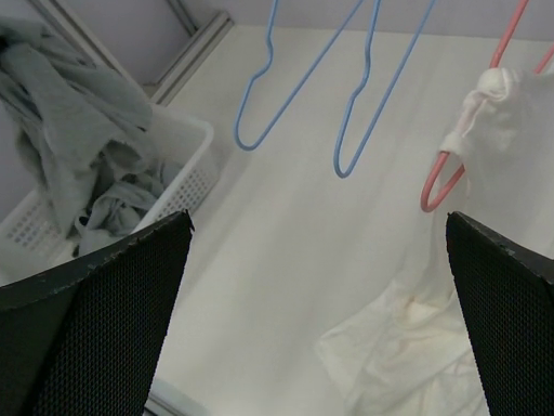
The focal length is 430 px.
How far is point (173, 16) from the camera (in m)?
1.043
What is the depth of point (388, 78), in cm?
76.5
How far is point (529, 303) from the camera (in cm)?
9.1
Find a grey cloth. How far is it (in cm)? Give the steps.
Position in the image: (86, 147)
Opposite edges: (17, 143), (126, 82)
Size in the image = √((126 − 17)² + (143 − 82)²) = 125 px
Real size ≈ 17.1 cm
Distance from the camera = focal length × real size / size in the image = 430 × 17.1 / 125 = 58.8 cm
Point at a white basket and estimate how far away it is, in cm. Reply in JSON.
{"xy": [26, 247], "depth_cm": 68.9}
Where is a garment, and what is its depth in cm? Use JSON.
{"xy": [398, 372], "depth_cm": 43.7}
